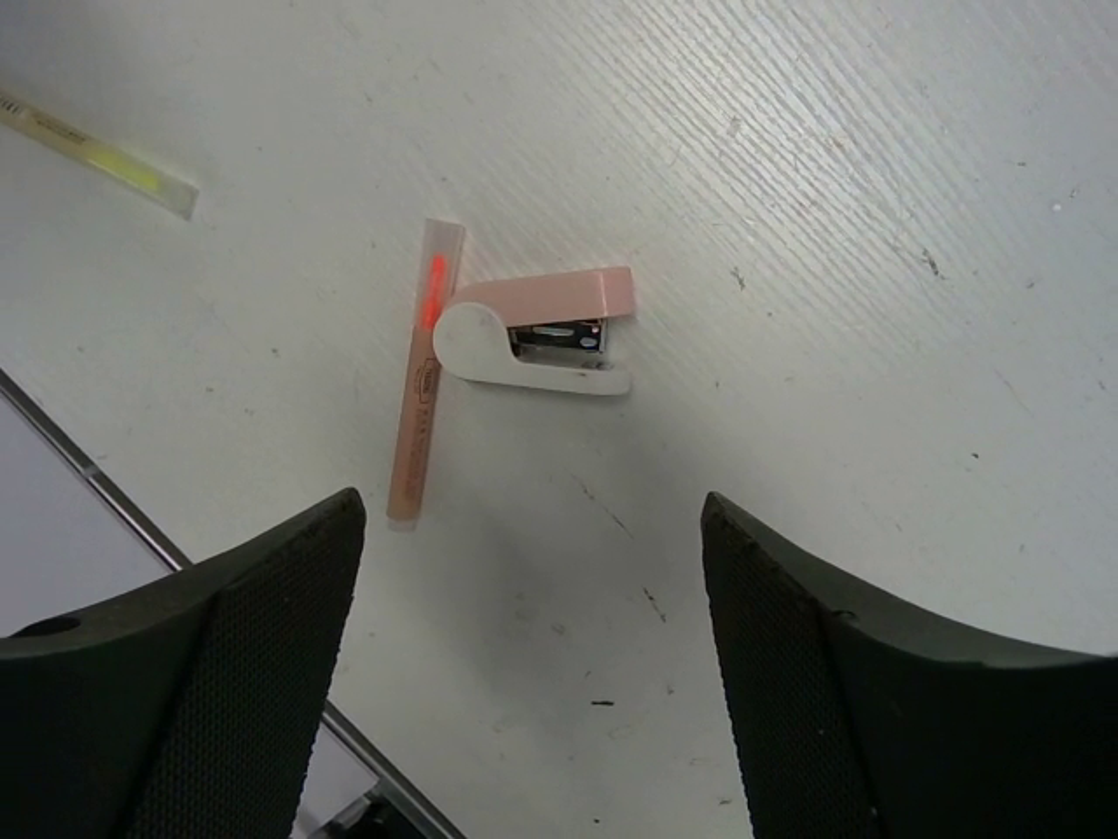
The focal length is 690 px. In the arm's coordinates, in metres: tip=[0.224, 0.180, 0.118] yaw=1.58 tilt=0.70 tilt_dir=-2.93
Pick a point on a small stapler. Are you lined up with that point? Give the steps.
Small stapler: at (530, 331)
Going straight down, the gripper lands at: (592, 418)
Offset right in the image ~ -0.019 m
Offset up in the image ~ 0.032 m
Image right, in the arm's axes = (cos(yaw), sin(yaw)) = (cos(1.58), sin(1.58)) = (-0.009, 1.000)
Image up, in the arm's axes = (-sin(yaw), cos(yaw)) = (-1.000, -0.009)
Move = offset right * image right + offset up * image up = -0.019 * (-0.009, 1.000) + 0.032 * (-1.000, -0.009) = (-0.032, -0.019) m
Target = tip + move = (0.224, 0.180) + (-0.032, -0.019) = (0.192, 0.161) m
Distance to move = sqrt((-0.032)**2 + (-0.019)**2) = 0.037 m
Lined up (within 0.02 m)? 0.037 >= 0.02, so no
